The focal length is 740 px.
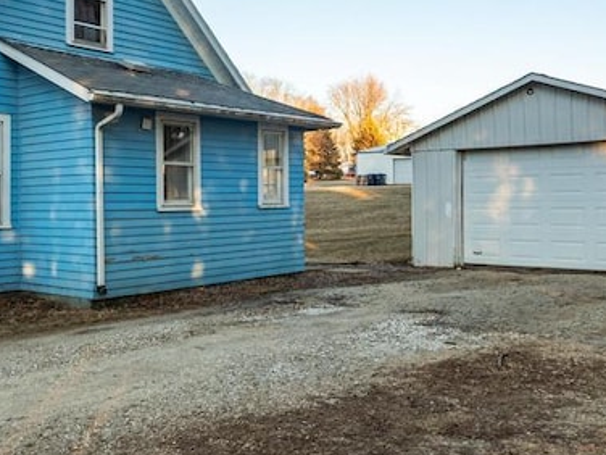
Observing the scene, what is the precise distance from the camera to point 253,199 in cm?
1293

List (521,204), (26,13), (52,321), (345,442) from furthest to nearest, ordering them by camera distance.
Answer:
(521,204)
(26,13)
(52,321)
(345,442)

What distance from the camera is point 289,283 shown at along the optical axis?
1267 centimetres

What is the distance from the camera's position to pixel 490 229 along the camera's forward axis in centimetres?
1524

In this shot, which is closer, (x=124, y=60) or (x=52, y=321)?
(x=52, y=321)

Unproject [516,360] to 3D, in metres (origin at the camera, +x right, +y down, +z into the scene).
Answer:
(1.71, 1.10, 6.73)

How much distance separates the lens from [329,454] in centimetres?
425

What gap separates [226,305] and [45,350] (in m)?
3.46

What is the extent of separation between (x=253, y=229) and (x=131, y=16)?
14.2ft

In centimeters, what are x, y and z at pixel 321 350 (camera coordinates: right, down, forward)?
(11, 112, 701)

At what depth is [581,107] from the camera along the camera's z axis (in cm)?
1405

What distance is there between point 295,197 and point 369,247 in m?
6.37

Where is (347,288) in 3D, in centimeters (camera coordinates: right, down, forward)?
(59, 93, 1204)

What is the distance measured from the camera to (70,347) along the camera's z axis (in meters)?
7.22

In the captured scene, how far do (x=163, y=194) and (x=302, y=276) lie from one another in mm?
3451

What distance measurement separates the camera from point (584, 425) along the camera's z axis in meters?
4.96

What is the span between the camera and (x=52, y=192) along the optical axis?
10.2m

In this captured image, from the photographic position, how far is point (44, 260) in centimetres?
1035

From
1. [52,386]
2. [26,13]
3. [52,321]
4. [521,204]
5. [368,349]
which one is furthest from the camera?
[521,204]

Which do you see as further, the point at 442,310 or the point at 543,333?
the point at 442,310

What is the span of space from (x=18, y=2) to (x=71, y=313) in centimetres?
491

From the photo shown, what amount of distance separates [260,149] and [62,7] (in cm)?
414

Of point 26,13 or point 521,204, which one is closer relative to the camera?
point 26,13
